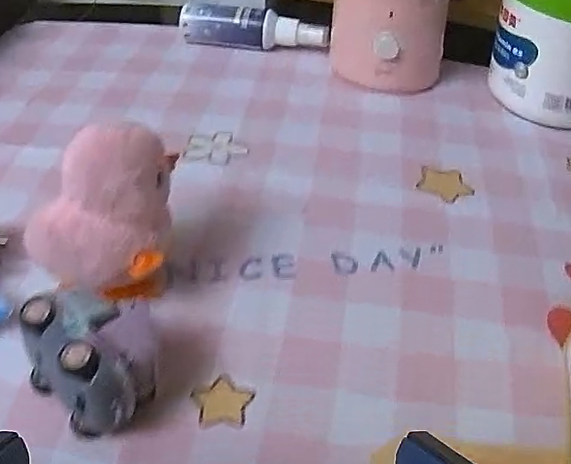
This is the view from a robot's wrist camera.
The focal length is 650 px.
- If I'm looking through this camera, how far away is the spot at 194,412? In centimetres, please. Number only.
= 26.6
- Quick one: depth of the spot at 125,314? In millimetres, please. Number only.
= 259
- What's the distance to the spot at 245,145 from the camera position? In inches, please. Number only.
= 16.6
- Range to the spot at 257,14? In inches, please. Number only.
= 20.3
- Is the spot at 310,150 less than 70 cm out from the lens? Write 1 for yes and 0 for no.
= 1
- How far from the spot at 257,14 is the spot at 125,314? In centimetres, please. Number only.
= 33.3
